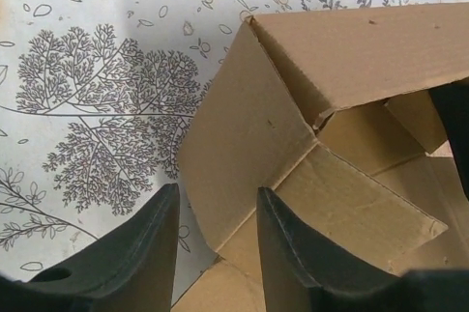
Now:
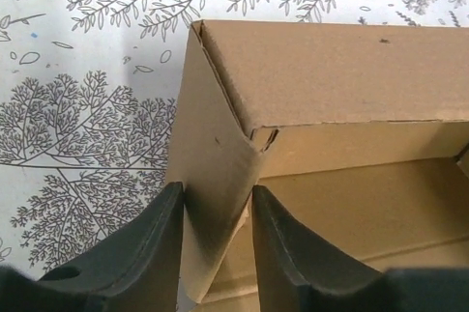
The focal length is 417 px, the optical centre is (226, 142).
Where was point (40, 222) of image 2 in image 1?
[68, 166]
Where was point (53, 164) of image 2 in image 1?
[75, 112]
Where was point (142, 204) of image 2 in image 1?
[154, 145]
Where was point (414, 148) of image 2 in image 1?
hidden
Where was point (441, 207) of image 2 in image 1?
[378, 138]
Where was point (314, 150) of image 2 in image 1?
hidden
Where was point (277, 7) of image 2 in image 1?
out of view
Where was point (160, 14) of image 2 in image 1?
out of view
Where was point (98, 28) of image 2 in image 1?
out of view
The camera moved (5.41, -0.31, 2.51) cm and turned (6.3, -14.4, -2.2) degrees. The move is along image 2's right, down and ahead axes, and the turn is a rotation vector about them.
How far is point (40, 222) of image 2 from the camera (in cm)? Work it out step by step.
Same point in image 1: (68, 166)
Lens distortion: small
Corrected for the turn = (68, 166) rotated by (-6.3, 14.4, 2.2) degrees = (177, 206)
Parallax in x = 177 - 40 = 137 px
Pixels from centre = 177 - 226 = -49 px
Depth = (focal length * move right - pixels from centre * move ahead) / parallax = (417 * 5.41 - (-49) * 2.51) / 137 = (2255.97 - (-122.99)) / 137 = 2378.96 / 137 = 17.4 cm
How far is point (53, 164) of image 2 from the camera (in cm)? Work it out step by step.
Same point in image 1: (75, 112)
Lens distortion: small
Corrected for the turn = (75, 112) rotated by (-6.3, 14.4, 2.2) degrees = (186, 155)
Parallax in x = 186 - 53 = 133 px
Pixels from centre = 186 - 226 = -40 px
Depth = (focal length * move right - pixels from centre * move ahead) / parallax = (417 * 5.41 - (-40) * 2.51) / 133 = (2255.97 - (-100.4)) / 133 = 2356.37 / 133 = 17.7 cm
